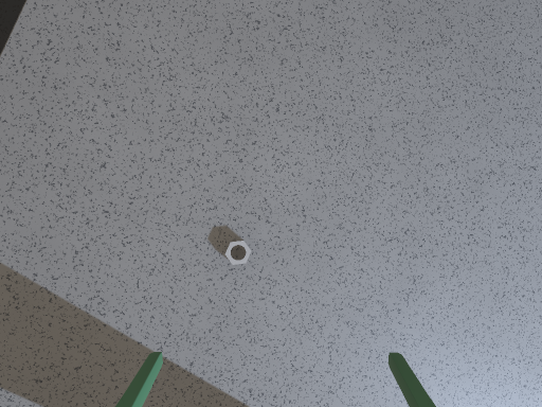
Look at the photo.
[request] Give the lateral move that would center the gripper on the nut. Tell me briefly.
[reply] Close to 0.027 metres to the left.
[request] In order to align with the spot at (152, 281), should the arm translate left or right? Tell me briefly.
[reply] That's left.
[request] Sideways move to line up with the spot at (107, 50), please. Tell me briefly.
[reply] About 0.135 metres to the left, I think.
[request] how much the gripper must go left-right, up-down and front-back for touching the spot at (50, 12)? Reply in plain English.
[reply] Should be 0.175 metres to the left, 0.164 metres up and 0.182 metres forward.
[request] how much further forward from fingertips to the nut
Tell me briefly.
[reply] About 0.166 metres along the axis.
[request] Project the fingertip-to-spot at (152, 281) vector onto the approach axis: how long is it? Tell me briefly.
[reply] I'd say 0.156 metres.
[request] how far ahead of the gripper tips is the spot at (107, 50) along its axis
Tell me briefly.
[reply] 0.185 metres or so.
